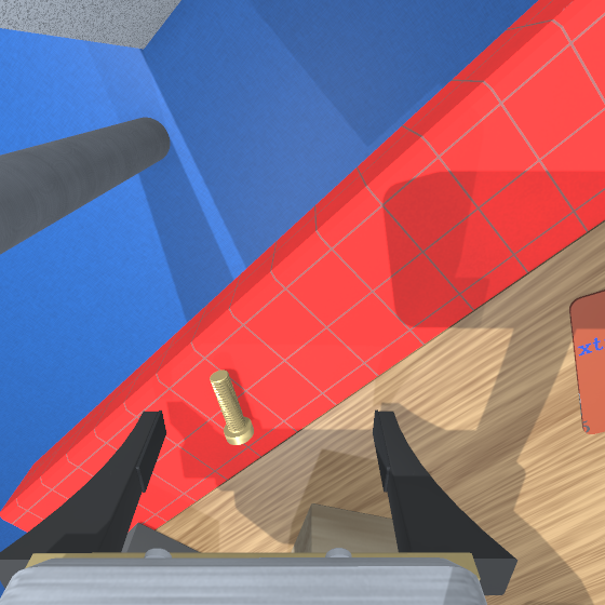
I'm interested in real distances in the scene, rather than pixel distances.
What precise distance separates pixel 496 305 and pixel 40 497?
0.574 ft

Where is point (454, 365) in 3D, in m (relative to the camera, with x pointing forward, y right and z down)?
(0.134, 0.047, 0.019)

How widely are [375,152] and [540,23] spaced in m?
0.048

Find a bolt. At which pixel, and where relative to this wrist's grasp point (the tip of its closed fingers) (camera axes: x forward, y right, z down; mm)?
(231, 409), offset (-1, -11, -4)

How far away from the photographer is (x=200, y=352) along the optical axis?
134 mm

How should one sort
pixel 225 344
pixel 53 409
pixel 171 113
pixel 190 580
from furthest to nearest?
pixel 53 409 → pixel 171 113 → pixel 225 344 → pixel 190 580

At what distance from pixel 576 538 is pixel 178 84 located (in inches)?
37.59

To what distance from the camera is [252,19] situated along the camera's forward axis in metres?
0.829

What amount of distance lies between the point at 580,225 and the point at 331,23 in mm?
878

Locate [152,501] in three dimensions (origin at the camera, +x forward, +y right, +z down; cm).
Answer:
(16.6, -5.7, 7.5)

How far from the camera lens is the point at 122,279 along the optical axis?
1083 millimetres

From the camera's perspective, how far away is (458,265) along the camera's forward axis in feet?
0.393

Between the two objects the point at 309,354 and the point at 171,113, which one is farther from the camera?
the point at 171,113

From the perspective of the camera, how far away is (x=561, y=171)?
0.108 metres

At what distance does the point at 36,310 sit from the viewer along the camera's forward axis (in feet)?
3.697

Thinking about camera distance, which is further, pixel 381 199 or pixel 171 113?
pixel 171 113

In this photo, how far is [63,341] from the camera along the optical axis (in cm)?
117.0

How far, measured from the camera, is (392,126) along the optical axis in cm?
91.4
